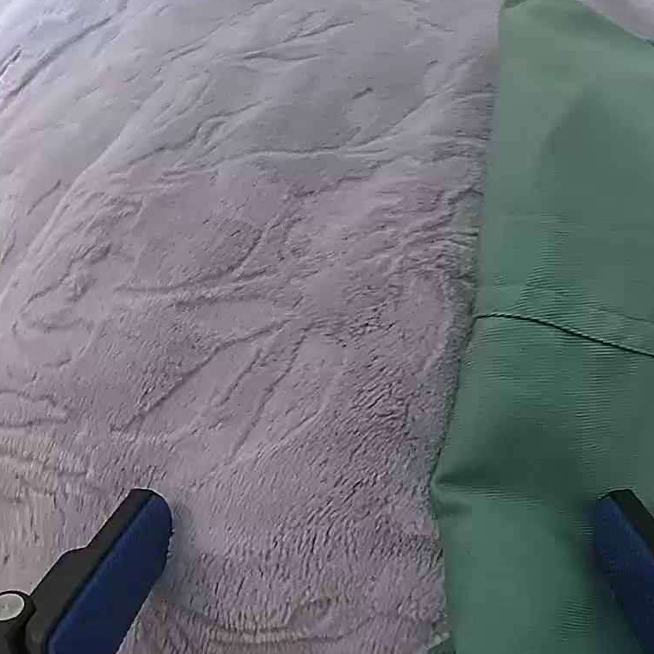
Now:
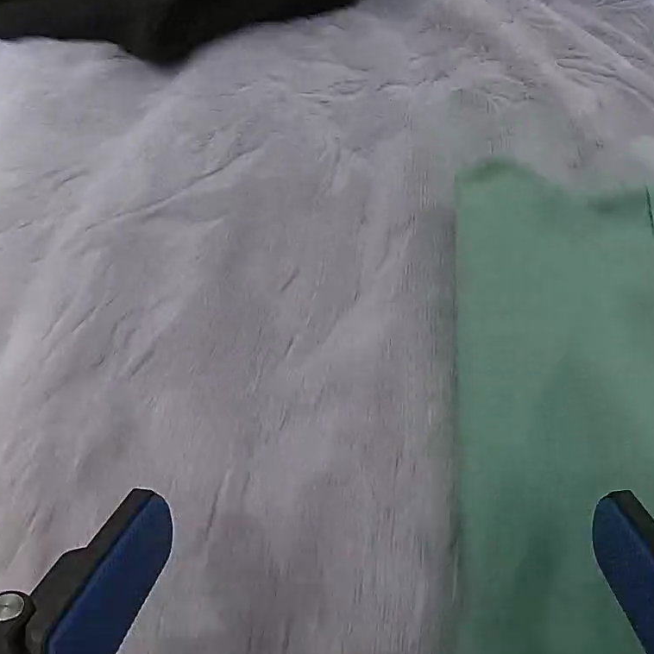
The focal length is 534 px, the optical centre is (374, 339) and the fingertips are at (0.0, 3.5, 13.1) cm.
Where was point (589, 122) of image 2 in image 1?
[650, 14]
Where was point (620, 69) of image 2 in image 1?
out of view
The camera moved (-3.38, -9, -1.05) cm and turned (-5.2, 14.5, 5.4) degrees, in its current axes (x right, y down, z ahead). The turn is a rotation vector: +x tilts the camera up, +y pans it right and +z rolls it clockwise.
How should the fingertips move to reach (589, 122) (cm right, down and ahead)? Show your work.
Same point in image 1: (650, 14)
Lens distortion: too large to triangulate
Estimated depth ≈ 23.1 cm
Right of the camera ≈ 10.5 cm
Down from the camera ≈ -10.7 cm
Offset = (right, down, depth) - fingertips = (10.5, -10.7, 23.1) - (0.0, 3.5, 13.1) = (10.5, -14.2, 10.0) cm
Between the fingers? no
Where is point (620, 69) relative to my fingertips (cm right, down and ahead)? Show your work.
Same point in image 1: out of view, so can't triangulate
Estimated depth ≈ 25.5 cm
Right of the camera ≈ 14.2 cm
Down from the camera ≈ -15.6 cm
Offset = (right, down, depth) - fingertips = (14.2, -15.6, 25.5) - (0.0, 3.5, 13.1) = (14.2, -19.1, 12.4) cm
Between the fingers? no
